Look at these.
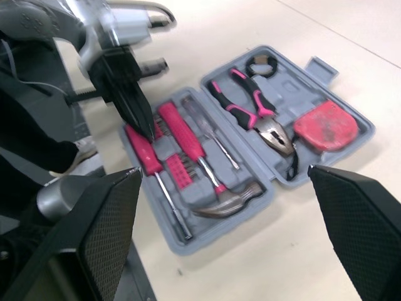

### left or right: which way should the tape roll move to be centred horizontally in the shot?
left

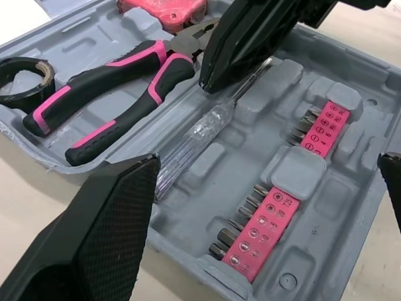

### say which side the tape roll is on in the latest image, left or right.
left

